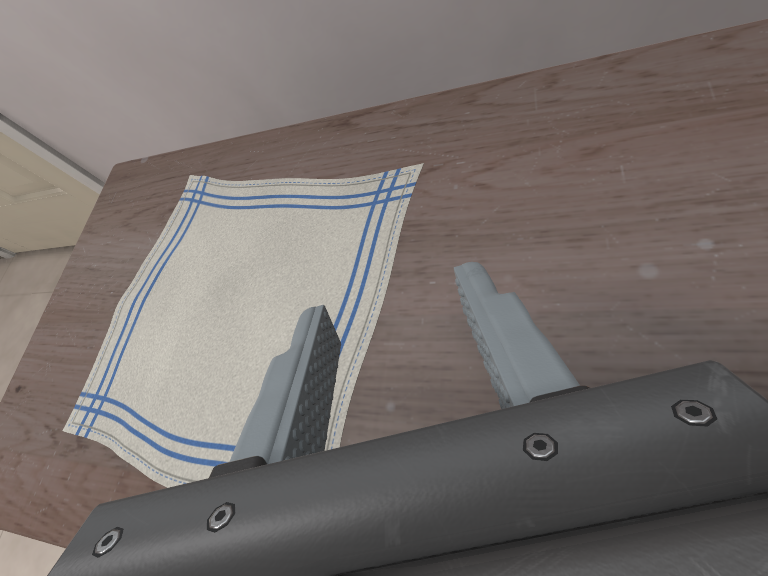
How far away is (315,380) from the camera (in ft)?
0.389

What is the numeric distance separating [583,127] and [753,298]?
0.512 ft

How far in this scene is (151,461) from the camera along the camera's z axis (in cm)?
29.1

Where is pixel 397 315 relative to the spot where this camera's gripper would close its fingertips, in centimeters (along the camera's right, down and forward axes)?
(0.5, 1.2, 12.1)

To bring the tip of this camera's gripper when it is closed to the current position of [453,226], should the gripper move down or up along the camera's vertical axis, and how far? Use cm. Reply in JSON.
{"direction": "up", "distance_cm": 5.4}

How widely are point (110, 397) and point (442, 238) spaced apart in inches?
12.35

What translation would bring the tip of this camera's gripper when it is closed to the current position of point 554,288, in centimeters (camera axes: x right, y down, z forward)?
(10.4, -0.7, 9.2)

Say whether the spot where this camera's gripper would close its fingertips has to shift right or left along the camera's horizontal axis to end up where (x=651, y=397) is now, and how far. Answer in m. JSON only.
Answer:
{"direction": "right", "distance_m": 0.035}

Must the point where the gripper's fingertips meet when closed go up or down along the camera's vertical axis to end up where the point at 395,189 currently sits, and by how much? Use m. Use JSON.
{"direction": "up", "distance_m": 0.090}

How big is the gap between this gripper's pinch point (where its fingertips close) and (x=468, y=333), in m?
0.113

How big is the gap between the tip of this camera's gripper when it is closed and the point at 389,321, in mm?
123

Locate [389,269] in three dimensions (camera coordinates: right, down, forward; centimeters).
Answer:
(0.4, -1.4, 29.1)

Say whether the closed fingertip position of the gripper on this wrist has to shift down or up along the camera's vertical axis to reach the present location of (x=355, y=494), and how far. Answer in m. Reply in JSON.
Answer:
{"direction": "down", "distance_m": 0.023}

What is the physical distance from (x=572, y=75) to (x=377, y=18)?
13.89 inches

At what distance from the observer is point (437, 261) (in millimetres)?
281

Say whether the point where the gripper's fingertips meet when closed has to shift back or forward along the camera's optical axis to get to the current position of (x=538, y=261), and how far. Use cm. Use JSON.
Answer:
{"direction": "forward", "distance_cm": 10.3}

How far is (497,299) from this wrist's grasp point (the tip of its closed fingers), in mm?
48

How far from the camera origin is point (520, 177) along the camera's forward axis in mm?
286

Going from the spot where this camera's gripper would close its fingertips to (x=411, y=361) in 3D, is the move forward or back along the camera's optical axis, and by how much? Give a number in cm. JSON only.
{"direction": "forward", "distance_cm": 10.4}

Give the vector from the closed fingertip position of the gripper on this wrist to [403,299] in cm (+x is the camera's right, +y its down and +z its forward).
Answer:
(1.0, 0.1, 12.5)
